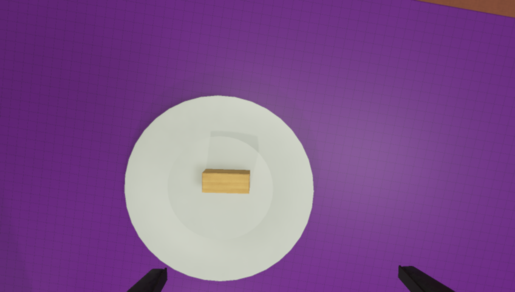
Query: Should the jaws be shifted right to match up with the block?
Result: no
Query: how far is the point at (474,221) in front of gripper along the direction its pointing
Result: 30.6 centimetres
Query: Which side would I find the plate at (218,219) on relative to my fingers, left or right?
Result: left
